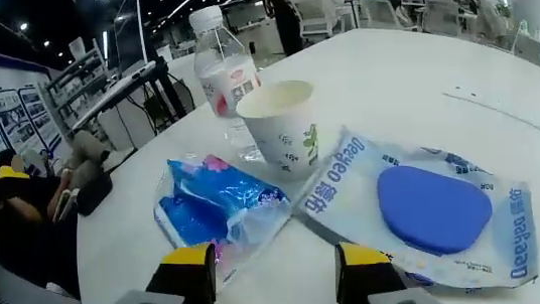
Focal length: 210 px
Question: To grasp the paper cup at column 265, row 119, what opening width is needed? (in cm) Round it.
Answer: 6

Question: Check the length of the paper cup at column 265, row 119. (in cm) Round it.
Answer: 9

